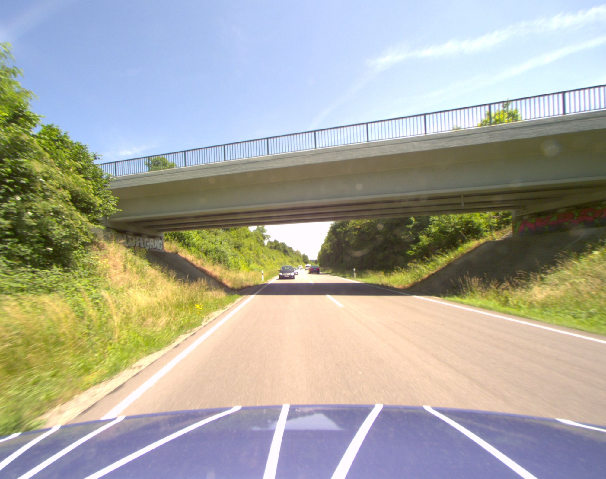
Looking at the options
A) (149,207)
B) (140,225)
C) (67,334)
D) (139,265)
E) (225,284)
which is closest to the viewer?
(67,334)

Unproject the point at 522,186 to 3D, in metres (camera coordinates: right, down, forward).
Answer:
(9.61, -2.25, 13.10)

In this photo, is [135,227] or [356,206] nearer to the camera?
[356,206]

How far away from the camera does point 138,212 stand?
1759 cm

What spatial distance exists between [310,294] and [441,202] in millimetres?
8736

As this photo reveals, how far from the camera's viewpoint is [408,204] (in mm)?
16181

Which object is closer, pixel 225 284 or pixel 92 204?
pixel 92 204

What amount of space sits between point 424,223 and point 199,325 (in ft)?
81.8

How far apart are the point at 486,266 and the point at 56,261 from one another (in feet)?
70.2

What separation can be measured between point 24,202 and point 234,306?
777 centimetres

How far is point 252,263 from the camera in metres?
51.6

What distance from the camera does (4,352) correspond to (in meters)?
3.30

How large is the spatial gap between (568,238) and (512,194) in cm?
323

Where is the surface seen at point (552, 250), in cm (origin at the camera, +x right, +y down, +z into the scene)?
(1219, 62, 1436)

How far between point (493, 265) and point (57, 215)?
2126cm

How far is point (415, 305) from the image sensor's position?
10.4m

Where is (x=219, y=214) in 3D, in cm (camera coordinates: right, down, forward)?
(-514, -146, 1664)

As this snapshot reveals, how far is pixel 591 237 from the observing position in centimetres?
1337

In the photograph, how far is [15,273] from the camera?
751cm

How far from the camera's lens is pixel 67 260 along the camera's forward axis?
9545mm

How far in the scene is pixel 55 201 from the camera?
906cm

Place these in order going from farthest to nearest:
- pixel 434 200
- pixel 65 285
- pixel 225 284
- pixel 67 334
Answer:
pixel 225 284
pixel 434 200
pixel 65 285
pixel 67 334

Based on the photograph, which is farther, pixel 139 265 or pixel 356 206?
pixel 356 206
